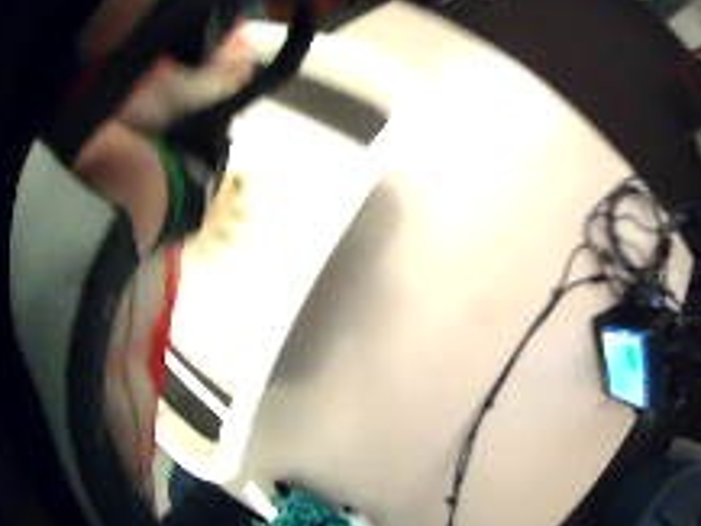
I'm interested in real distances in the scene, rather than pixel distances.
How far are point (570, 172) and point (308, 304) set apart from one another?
394 millimetres

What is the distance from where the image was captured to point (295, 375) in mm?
269

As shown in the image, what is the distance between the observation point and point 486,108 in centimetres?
27.5

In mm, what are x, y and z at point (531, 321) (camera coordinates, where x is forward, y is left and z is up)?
(228, -204, -70)

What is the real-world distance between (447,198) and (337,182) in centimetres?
14.2

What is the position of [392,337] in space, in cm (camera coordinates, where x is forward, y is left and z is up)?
(25.7, -4.4, -8.1)

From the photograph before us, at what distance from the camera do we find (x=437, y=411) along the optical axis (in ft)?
0.77

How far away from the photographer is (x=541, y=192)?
245 mm

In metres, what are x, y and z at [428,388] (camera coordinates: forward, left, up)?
(0.241, -0.080, -0.140)

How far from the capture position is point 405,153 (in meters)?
0.28

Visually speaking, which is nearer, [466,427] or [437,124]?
[466,427]

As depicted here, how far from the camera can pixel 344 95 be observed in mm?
197

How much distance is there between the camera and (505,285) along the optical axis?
240mm

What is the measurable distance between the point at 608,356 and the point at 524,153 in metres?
0.30

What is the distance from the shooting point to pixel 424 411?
0.24 m

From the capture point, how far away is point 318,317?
27.4cm

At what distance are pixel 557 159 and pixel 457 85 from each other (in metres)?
0.19

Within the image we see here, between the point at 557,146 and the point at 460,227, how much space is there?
214 millimetres

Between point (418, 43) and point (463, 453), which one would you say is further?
point (418, 43)

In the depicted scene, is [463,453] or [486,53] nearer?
[463,453]

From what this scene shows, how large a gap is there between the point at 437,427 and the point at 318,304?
7.73 inches
